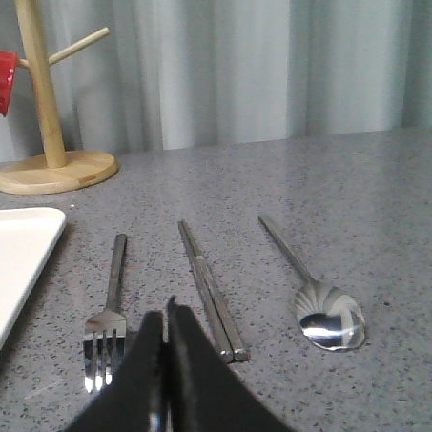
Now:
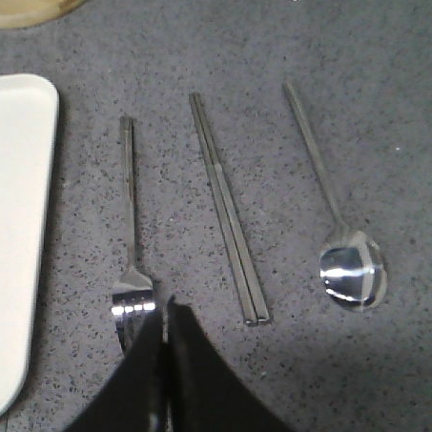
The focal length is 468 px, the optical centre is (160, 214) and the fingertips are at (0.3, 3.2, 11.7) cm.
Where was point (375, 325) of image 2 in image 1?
[358, 361]
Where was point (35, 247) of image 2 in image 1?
[15, 306]
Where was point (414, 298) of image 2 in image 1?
[396, 341]
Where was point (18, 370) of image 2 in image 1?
out of view
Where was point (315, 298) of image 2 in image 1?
[293, 342]
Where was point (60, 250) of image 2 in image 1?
[40, 313]
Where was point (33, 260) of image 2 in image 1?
[10, 315]
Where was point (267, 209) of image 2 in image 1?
[245, 285]
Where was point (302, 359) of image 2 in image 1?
[282, 388]
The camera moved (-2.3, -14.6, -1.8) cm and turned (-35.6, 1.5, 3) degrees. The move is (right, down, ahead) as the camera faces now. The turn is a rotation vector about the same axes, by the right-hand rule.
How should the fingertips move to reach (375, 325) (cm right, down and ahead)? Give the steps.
Match in image 1: (358, 361)
Lens distortion: small
Without the rotation = (358, 361) rotated by (35.6, -1.5, -3) degrees = (345, 50)
Shift in y = 50 - 325 = -275 px
Pixels from centre = 50 - 214 = -164 px
Depth = (focal length * move down - pixels from centre * move ahead) / shift = (468 * (-14.6) - (-164) * (-1.8)) / (-275) = (-6832.8 - 295.2) / (-275) = -7128 / (-275) = 25.9 cm
Right of the camera = (x - centre x) * depth / focal length = (375 - 160) * 25.9 / 468 = 11.9 cm
Down from the camera = (y - centre y) * depth / focal length = (325 - 214) * 25.9 / 468 = 6.1 cm
Offset = (right, down, depth) - fingertips = (11.9, 6.1, 25.9) - (0.3, 3.2, 11.7) = (11.6, 2.9, 14.2) cm
If I closed now, would that point be between the fingertips? no
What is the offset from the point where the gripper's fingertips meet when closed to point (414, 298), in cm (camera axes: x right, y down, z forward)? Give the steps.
Match in image 1: (396, 341)
Lens distortion: small
Without the rotation = (396, 341) rotated by (35.6, -1.5, -3) degrees = (388, 27)
Shift in y = 27 - 298 = -271 px
Pixels from centre = 27 - 214 = -187 px
Depth = (focal length * move down - pixels from centre * move ahead) / shift = (468 * (-14.6) - (-187) * (-1.8)) / (-271) = (-6832.8 - 336.6) / (-271) = -7169.4 / (-271) = 26.5 cm
Right of the camera: about 14.2 cm
Down from the camera: about 4.6 cm
Offset = (right, down, depth) - fingertips = (14.2, 4.6, 26.5) - (0.3, 3.2, 11.7) = (13.9, 1.4, 14.8) cm
If I closed now, would that point be between the fingertips? no
